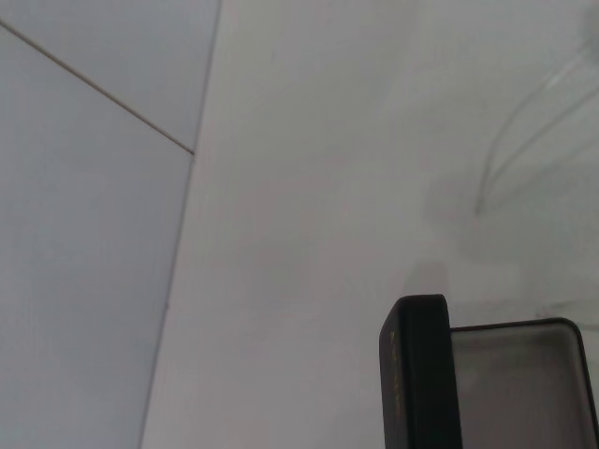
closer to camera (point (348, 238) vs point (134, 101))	point (348, 238)
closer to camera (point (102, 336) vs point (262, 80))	point (102, 336)
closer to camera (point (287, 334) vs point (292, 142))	point (287, 334)
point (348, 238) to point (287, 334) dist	7.5cm
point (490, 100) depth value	35.9cm
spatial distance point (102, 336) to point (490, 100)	30.1cm
